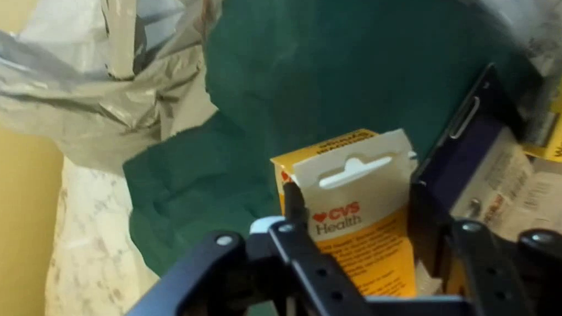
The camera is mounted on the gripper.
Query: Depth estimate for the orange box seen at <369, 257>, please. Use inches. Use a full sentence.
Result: From the lens, the orange box seen at <369, 257> is about 6.5 inches away.
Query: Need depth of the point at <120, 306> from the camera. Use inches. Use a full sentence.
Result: The z-distance from the camera to the point at <120, 306> is 32.3 inches.
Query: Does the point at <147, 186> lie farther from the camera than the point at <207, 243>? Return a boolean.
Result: True
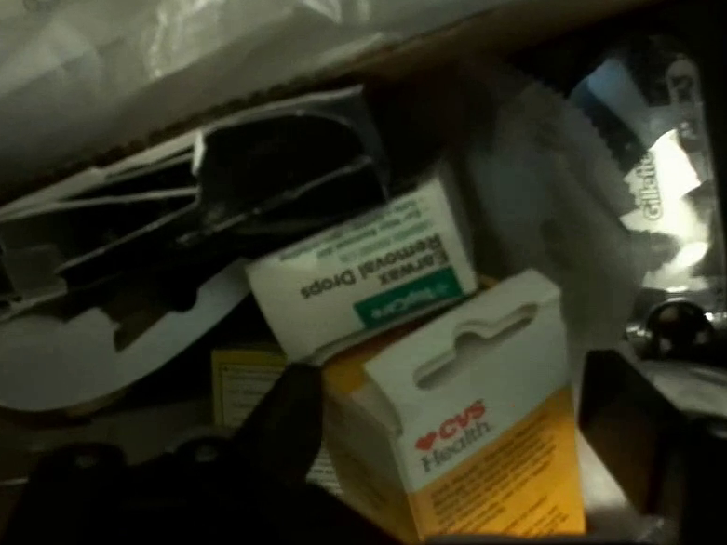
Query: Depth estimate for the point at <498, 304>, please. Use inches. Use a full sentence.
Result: From the lens, the point at <498, 304> is about 5.4 inches away.
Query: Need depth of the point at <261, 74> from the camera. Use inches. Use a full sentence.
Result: The z-distance from the camera to the point at <261, 74> is 5.0 inches.
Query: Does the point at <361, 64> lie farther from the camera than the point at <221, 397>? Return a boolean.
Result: False
